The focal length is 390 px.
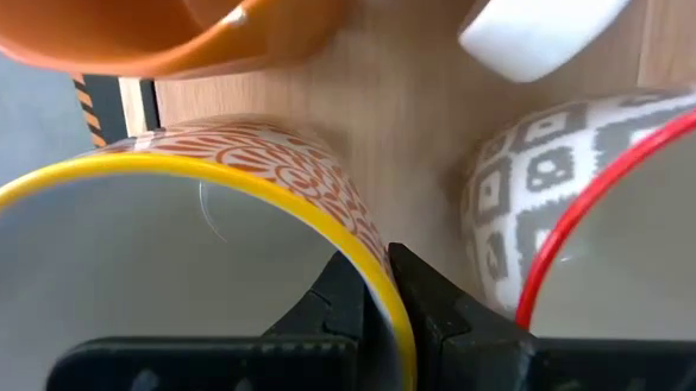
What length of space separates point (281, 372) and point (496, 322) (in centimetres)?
4.2

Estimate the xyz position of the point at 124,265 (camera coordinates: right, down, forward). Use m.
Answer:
(-0.068, 0.021, 0.116)

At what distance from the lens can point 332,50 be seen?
6.15 inches

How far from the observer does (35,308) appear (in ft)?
0.314

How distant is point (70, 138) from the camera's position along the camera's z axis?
3.632 feet

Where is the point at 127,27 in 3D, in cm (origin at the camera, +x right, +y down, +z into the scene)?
(-6.5, -5.0, 11.2)

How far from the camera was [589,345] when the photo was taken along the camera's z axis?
37mm

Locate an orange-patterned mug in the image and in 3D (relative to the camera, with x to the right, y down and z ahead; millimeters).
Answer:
(139, 257), at (-66, 20, 121)

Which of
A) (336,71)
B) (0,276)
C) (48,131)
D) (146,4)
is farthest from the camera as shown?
(48,131)

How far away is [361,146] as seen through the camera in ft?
0.539

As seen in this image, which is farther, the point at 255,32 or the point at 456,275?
the point at 456,275

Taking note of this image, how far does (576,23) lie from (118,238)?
0.124 metres

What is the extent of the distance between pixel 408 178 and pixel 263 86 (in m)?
0.073

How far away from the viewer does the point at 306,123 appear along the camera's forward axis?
16.4cm

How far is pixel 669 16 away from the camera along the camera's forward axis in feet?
0.588

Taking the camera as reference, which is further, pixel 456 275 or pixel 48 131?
pixel 48 131

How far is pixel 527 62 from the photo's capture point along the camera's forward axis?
7.2 centimetres

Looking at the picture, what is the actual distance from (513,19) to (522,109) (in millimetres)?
95
